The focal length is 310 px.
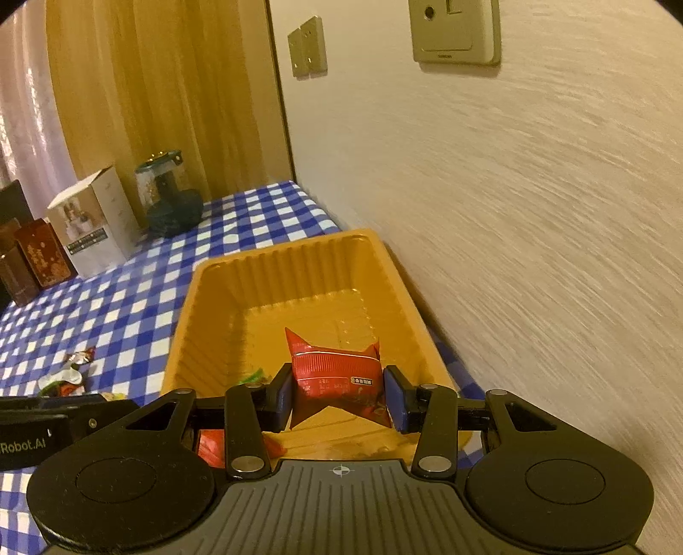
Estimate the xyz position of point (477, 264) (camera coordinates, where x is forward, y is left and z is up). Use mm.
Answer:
(226, -104, 23)

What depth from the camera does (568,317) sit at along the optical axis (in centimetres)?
15.3

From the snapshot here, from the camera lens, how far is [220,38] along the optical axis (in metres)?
0.475

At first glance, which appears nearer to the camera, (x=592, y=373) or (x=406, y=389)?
(x=406, y=389)

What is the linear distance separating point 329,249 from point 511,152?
24.0 centimetres

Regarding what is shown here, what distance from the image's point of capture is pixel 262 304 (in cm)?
38.1

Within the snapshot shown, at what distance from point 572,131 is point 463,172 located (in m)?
0.099

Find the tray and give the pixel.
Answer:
[298,261]

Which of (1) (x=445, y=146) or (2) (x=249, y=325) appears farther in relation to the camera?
(2) (x=249, y=325)

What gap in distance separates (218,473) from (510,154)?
0.663 ft

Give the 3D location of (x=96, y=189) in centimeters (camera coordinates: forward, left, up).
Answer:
(44.7, 45.9, 19.9)

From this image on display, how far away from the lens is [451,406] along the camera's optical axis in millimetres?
81

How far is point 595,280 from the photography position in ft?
0.419

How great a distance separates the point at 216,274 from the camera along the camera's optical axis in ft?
1.168

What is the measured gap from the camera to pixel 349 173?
0.415 m

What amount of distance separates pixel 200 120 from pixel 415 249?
569mm

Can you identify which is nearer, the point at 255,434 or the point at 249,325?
the point at 255,434

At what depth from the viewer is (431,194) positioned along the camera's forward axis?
9.99 inches
